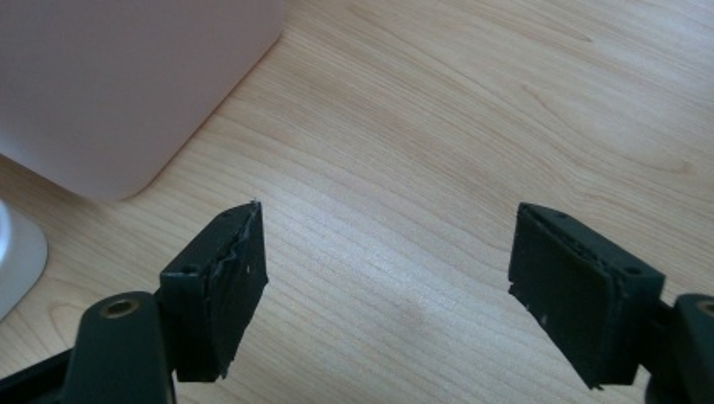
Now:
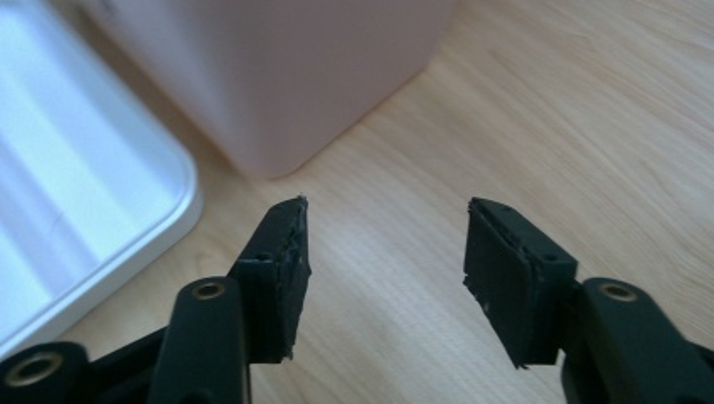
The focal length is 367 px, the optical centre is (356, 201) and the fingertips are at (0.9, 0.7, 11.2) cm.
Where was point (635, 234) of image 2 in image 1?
[527, 162]
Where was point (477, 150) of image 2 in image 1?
[349, 114]
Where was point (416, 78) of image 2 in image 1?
[272, 52]
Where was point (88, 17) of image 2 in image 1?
out of view
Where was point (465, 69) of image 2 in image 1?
[324, 31]
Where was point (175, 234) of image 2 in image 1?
[11, 290]
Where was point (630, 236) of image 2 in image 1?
[522, 165]
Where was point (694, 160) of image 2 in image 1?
[573, 73]
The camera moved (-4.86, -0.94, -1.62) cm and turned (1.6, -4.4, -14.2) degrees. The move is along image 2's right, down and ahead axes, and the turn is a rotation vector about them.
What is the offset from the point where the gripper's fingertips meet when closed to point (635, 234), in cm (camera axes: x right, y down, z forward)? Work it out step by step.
In image 1: (527, 162)
Lens distortion: small
Corrected for the turn = (527, 162) rotated by (-1.6, 4.4, 14.2) degrees = (566, 219)
Disparity in x = 566 − 635 = -69 px
Pixels from centre = 566 − 356 = 210 px
Depth = (focal length × move right − pixels from centre × move ahead) ÷ disparity = (367 × (-4.86) − 210 × (-1.62)) ÷ (-69) = (-1783.62 − (-340.2)) ÷ (-69) = -1443.42 ÷ (-69) = 20.9 cm
Right of the camera ≈ 16.1 cm
Down from the camera ≈ 1.9 cm
Offset = (right, down, depth) − fingertips = (16.1, 1.9, 20.9) − (0.9, 0.7, 11.2) = (15.2, 1.2, 9.7) cm
Would the fingertips close on that exact spot? no
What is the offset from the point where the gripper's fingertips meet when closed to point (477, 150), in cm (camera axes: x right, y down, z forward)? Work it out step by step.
In image 1: (349, 114)
Lens distortion: small
Corrected for the turn = (349, 114) rotated by (-1.6, 4.4, 14.2) degrees = (397, 129)
Disparity in x = 397 − 477 = -80 px
Pixels from centre = 397 − 356 = 41 px
Depth = (focal length × move right − pixels from centre × move ahead) ÷ disparity = (367 × (-4.86) − 41 × (-1.62)) ÷ (-80) = (-1783.62 − (-66.42)) ÷ (-80) = -1717.2 ÷ (-80) = 21.5 cm
Right of the camera = (x − centre x) × depth ÷ focal length = (477 − 356) × 21.5 ÷ 367 = 7.1 cm
Down from the camera = (y − centre y) × depth ÷ focal length = (150 − 201) × 21.5 ÷ 367 = -3.0 cm
Offset = (right, down, depth) − fingertips = (7.1, -3.0, 21.5) − (0.9, 0.7, 11.2) = (6.2, -3.7, 10.3) cm
Would the fingertips close on that exact spot? no
